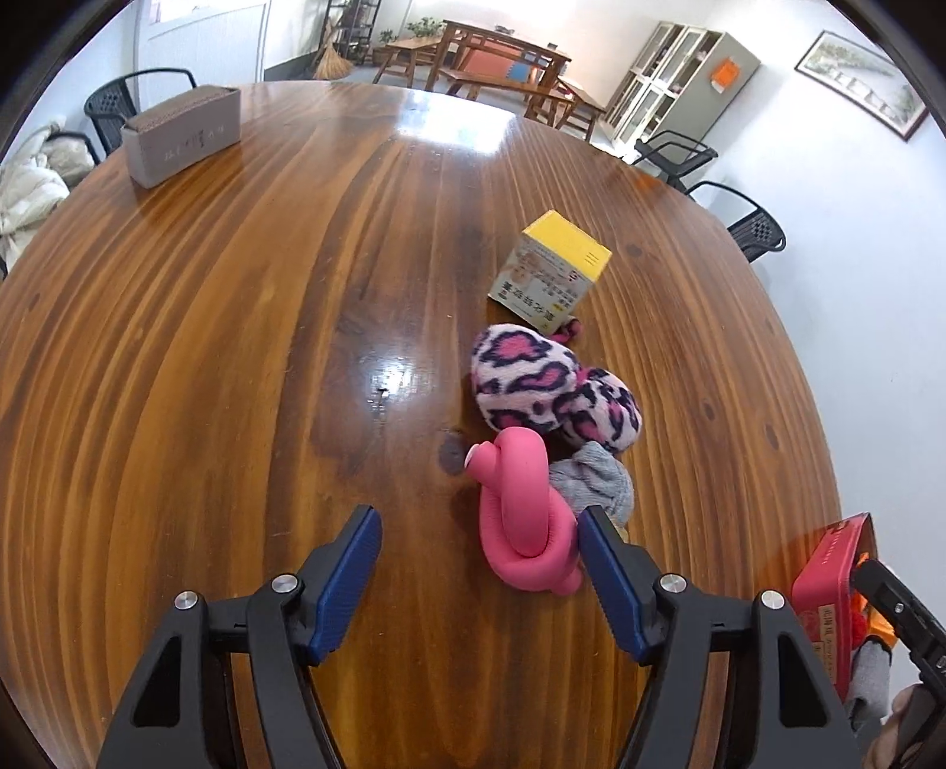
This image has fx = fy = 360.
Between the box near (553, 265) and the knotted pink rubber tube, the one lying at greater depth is the box.
